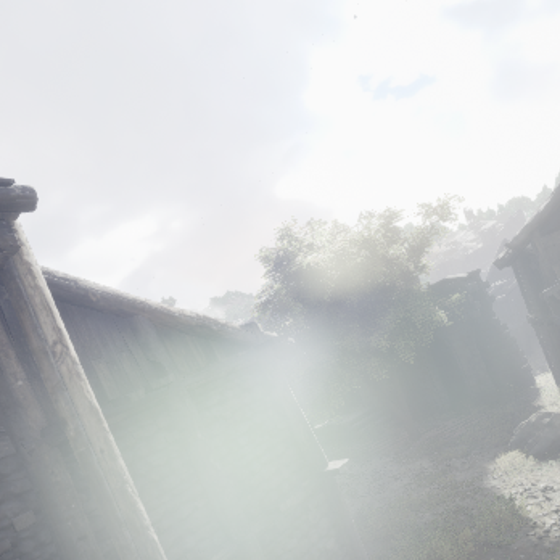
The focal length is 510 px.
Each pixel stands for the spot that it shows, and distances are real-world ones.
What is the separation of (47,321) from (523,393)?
2488cm

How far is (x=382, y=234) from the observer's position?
78.2 ft

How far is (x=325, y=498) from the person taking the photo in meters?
10.3

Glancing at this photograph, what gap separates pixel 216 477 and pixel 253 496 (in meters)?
0.96

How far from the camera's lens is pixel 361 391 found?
30418 millimetres

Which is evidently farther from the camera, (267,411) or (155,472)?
(267,411)

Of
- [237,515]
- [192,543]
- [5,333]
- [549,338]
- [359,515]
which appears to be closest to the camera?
[5,333]

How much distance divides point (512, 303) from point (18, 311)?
3641 centimetres

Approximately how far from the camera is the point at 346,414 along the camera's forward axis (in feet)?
102

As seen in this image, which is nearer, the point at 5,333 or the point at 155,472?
the point at 5,333

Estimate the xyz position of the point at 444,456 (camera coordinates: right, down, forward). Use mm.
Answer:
(6116, 6562, 18331)

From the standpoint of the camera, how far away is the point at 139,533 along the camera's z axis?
5.56 metres

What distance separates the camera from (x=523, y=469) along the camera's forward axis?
1485cm

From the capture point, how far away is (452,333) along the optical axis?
26.1 meters

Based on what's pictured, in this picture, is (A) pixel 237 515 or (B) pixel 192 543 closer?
(B) pixel 192 543

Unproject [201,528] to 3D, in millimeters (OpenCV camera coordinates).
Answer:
(-1268, 4136, 8401)

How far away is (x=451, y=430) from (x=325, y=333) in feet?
23.6

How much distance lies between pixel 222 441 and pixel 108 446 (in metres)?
3.90

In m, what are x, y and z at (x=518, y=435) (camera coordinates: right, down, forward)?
(7.94, 5.20, 16.34)

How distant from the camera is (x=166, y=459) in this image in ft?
28.1

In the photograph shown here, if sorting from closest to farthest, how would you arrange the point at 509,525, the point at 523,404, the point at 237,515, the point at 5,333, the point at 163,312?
the point at 5,333, the point at 237,515, the point at 163,312, the point at 509,525, the point at 523,404

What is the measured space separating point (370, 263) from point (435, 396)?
11.9 meters

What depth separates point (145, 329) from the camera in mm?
9192
